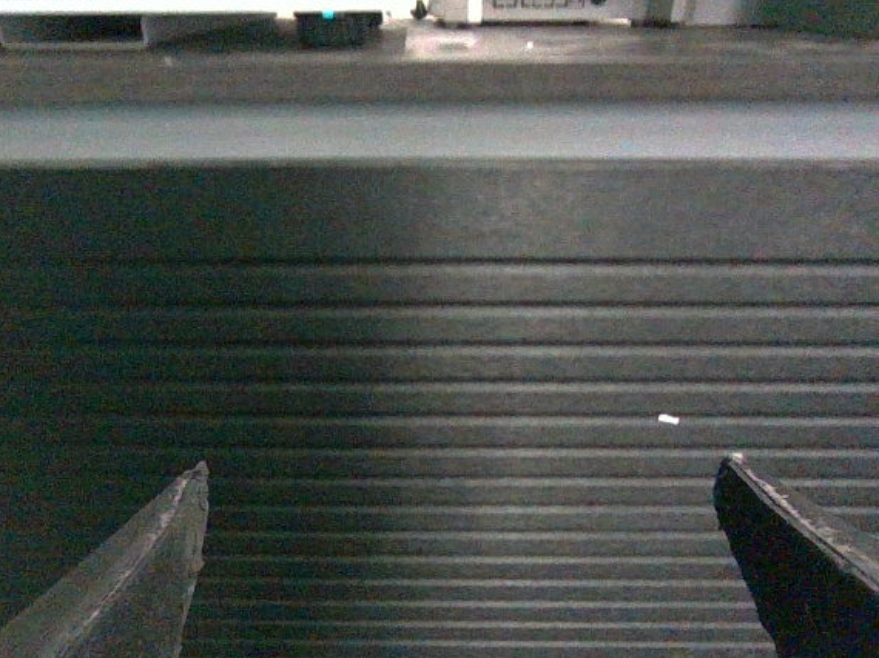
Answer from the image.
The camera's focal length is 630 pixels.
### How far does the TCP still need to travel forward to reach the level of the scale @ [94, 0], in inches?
9.2 inches

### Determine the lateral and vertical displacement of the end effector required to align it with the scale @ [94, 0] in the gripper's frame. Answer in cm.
14.7 centimetres to the left / 6.4 centimetres up

